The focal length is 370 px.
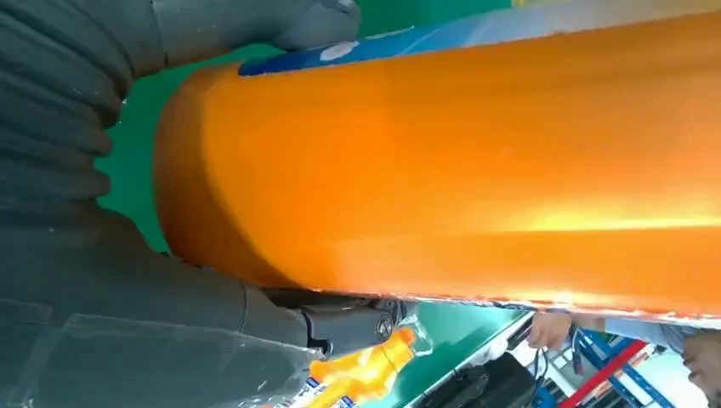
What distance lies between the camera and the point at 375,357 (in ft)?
1.372

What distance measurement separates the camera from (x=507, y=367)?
0.895 meters

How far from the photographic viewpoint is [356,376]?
403 millimetres

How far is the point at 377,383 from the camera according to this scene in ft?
1.376

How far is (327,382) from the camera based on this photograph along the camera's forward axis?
35.0cm
